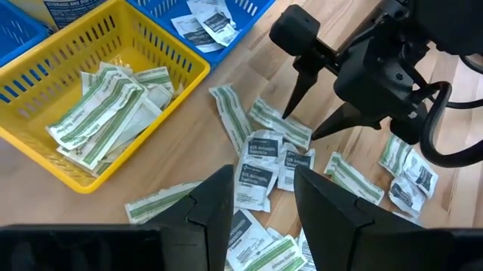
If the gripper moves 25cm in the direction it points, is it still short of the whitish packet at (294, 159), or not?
no

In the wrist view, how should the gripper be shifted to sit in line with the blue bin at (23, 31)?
left 20.5cm, up 7.1cm

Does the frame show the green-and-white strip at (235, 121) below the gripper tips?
no

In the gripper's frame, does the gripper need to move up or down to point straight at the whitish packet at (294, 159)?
down

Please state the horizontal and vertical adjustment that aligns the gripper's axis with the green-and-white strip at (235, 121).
left 1.9cm, down 2.4cm

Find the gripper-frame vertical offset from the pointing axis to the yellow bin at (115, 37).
up 6.7cm

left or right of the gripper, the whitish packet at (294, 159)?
right

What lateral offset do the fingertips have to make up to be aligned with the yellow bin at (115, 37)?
left 14.3cm

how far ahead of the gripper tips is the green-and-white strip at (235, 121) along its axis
17.6cm

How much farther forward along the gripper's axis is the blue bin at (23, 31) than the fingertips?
13.5cm

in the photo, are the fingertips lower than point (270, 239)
no

